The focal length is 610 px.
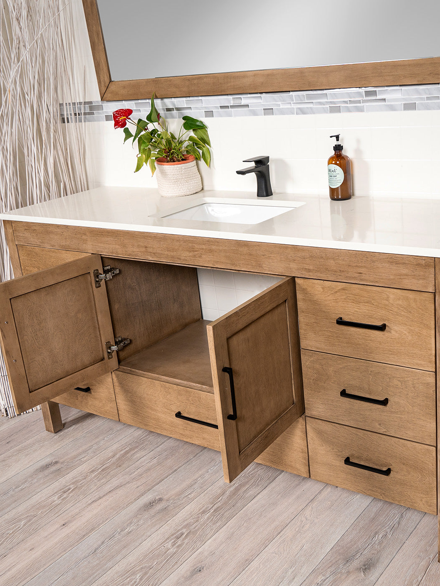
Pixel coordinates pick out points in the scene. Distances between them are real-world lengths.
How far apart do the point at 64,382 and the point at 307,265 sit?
3.41 feet

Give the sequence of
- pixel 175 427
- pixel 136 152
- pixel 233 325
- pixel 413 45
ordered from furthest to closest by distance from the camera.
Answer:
pixel 136 152 > pixel 175 427 > pixel 413 45 > pixel 233 325

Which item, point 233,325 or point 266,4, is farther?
point 266,4

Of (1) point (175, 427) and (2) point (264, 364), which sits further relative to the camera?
(1) point (175, 427)

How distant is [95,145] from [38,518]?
168 centimetres

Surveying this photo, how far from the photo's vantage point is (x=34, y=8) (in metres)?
2.55

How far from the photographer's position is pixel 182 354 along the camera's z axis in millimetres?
2427

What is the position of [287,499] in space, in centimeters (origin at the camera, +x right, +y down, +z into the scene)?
(22, 69, 202)

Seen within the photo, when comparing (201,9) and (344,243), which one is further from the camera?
(201,9)

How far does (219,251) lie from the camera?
190cm

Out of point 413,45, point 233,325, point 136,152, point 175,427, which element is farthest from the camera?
point 136,152

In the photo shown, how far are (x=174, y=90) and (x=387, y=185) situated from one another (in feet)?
3.21

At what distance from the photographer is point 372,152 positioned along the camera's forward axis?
2.08 metres

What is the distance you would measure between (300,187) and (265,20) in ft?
1.95

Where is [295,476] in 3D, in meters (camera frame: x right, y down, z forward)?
(0.26, 0.64, 2.13)

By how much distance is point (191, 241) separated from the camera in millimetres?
1969

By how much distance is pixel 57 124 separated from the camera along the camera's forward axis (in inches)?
109

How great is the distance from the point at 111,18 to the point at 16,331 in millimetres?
1410

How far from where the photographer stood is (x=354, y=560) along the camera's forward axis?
1729mm

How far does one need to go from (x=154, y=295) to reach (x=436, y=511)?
1.34 metres

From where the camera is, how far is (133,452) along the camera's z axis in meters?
2.40

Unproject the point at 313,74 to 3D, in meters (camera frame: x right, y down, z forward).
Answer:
(0.32, -0.75, 2.09)

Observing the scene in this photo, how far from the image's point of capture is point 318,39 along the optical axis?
2042 millimetres
